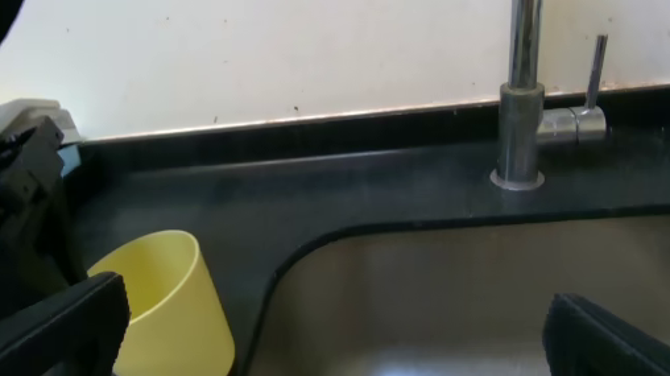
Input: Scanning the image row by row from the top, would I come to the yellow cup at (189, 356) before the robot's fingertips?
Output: No.
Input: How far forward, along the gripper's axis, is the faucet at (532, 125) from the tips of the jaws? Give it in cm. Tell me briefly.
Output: The gripper's remaining advance to be level with the faucet at (532, 125) is 26.8 centimeters.
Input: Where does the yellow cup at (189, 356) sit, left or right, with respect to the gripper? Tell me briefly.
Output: To line up with the yellow cup at (189, 356), the gripper must shift left.
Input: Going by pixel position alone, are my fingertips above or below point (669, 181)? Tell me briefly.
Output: In the picture, the fingertips are below point (669, 181).
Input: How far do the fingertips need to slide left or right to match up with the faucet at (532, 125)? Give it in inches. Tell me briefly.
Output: Measured left/right from the fingertips, the faucet at (532, 125) sits 6.0 inches right.
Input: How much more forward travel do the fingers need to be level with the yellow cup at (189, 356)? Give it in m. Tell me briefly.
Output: The approach-axis offset between the TCP and the yellow cup at (189, 356) is 0.057 meters.
